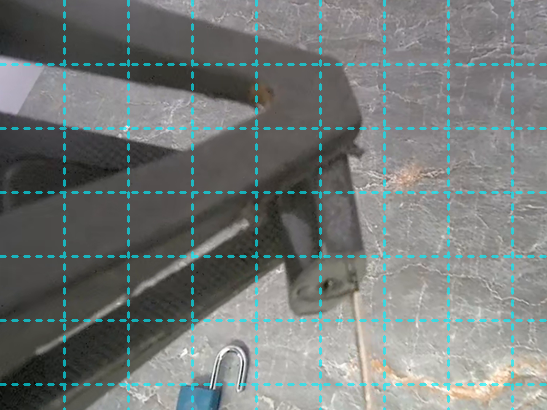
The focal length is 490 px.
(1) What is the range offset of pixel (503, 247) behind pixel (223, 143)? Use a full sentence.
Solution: Pixel (503, 247) sits deeper in the scene than pixel (223, 143), by 15.4 cm.
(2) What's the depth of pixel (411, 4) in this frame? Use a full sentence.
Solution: In this image, the depth of pixel (411, 4) is roughly 30.9 cm.
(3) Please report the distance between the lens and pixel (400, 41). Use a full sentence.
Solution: The camera's distance to pixel (400, 41) comes out to 30.5 cm.
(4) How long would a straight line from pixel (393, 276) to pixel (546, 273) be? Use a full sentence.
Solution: From pixel (393, 276) to pixel (546, 273) it is 7.9 cm.
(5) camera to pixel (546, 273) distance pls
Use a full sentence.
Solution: From the lens, pixel (546, 273) is about 21.4 cm away.
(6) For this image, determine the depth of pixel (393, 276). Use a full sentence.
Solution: Relative to the camera, pixel (393, 276) sits at a depth of 26.1 cm.
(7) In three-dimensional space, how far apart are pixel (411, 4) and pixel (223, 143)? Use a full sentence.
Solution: A string stretched from pixel (411, 4) to pixel (223, 143) would measure 27.8 cm.
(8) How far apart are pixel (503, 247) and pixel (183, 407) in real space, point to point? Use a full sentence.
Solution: Pixel (183, 407) lies at a distance from pixel (503, 247) of about 20.1 cm.
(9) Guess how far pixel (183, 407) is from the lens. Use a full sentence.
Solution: The distance from the camera to pixel (183, 407) is 30.4 cm.
